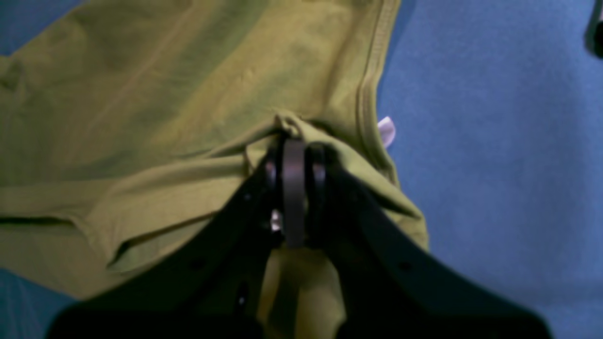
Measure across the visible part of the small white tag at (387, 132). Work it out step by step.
True span ≈ 1.4 cm
Opposite edges: (383, 118), (391, 143)
Span in pixels = √((391 − 383)² + (143 − 118)²) = 26 px
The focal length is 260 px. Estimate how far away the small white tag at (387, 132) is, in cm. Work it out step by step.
Distance = focal length × true span / span in pixels = 260 × 1.4 / 26 = 14.0 cm
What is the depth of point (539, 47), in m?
0.126
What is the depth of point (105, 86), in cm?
18.1
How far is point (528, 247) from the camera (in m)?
0.119
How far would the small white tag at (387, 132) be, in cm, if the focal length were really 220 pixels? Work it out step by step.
Distance = focal length × true span / span in pixels = 220 × 1.4 / 26 = 11.8 cm
